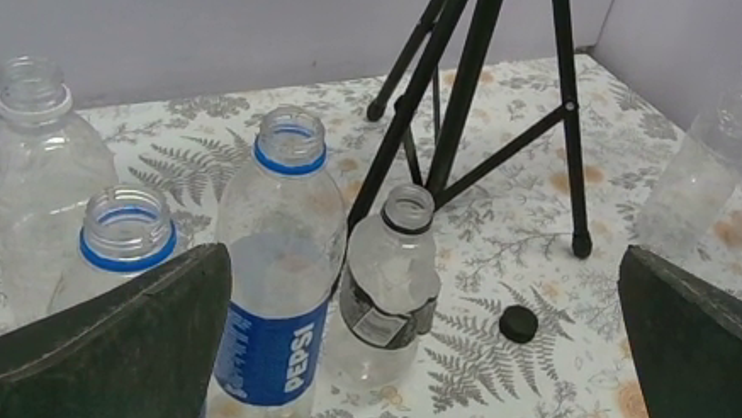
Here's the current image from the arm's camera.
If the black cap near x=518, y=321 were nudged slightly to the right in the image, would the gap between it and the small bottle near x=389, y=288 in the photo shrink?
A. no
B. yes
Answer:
A. no
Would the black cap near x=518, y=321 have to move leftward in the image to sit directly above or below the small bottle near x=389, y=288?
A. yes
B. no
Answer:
A. yes
